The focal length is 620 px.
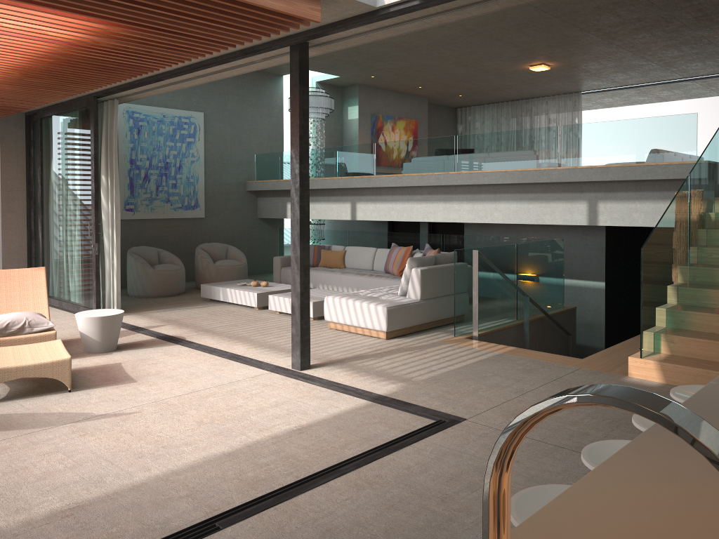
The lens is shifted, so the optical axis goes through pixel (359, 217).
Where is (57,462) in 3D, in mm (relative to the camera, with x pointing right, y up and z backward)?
(-1778, -1443, -3658)

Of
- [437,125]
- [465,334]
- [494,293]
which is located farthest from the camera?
[437,125]

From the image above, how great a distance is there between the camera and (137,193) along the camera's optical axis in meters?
11.1

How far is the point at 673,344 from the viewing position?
539 cm

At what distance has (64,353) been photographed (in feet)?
16.9

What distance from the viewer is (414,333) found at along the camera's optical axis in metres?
7.17

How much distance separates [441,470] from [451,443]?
1.35 feet

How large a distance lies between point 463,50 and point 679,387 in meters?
9.32

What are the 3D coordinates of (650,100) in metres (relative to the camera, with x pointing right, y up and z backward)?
(8.00, 3.21, -17.05)

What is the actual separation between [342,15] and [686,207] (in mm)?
3886

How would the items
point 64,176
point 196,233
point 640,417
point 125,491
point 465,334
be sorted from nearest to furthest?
point 640,417 → point 125,491 → point 465,334 → point 64,176 → point 196,233

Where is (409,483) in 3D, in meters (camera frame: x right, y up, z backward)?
(0.27, -1.42, -3.32)

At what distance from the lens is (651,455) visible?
4.82ft

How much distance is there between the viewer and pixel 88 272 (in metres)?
8.32

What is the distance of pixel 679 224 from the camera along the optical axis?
5.96 m

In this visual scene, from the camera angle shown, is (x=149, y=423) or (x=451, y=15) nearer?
(x=149, y=423)

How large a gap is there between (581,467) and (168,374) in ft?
11.7

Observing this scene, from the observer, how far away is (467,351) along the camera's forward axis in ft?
20.6

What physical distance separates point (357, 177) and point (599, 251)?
410 cm

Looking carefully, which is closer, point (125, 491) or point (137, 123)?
point (125, 491)

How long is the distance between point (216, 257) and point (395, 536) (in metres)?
8.83

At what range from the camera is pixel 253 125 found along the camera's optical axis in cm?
1300

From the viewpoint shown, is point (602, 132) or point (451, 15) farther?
point (602, 132)
